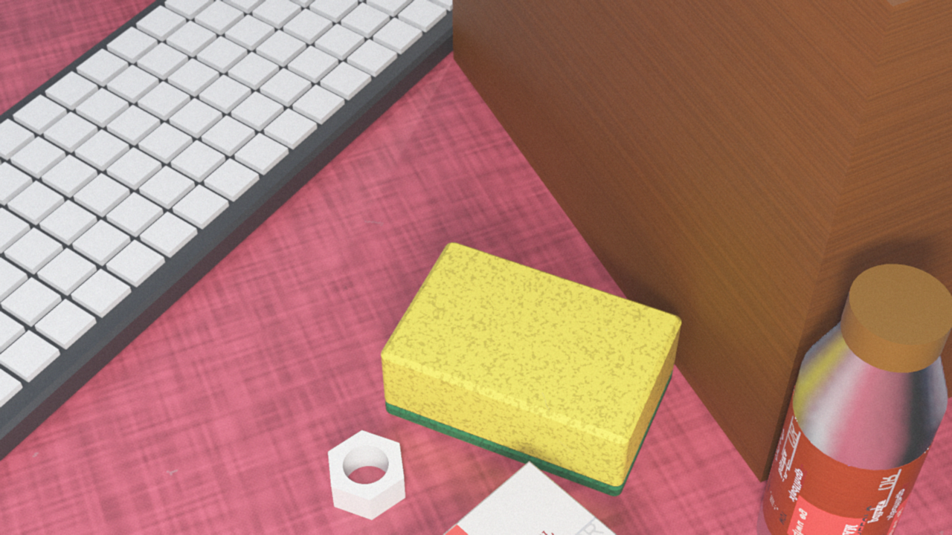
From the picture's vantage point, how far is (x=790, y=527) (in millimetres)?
478

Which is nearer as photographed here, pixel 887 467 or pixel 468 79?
pixel 887 467

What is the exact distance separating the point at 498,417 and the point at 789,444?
0.351 feet

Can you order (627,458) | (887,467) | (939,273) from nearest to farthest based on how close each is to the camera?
1. (887,467)
2. (939,273)
3. (627,458)

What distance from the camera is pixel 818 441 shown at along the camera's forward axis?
0.44 meters

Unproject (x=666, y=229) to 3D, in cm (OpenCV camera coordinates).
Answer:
(7.0, -1.4, 52.3)

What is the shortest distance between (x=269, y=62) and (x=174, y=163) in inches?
2.85

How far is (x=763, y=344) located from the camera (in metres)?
0.48

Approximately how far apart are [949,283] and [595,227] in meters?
0.15

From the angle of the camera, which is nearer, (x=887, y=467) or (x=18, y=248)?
(x=887, y=467)

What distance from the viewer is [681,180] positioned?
1.633 feet

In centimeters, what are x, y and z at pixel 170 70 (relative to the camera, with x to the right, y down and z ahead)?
(-13.7, -8.9, 64.6)

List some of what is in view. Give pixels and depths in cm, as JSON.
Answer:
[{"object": "nut", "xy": [361, 456], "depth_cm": 52.2}]

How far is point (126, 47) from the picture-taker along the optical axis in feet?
2.15

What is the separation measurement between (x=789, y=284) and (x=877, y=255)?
2.8cm

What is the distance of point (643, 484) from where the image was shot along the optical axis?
20.58 inches

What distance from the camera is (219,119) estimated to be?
627mm

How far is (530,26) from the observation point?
57.5 cm
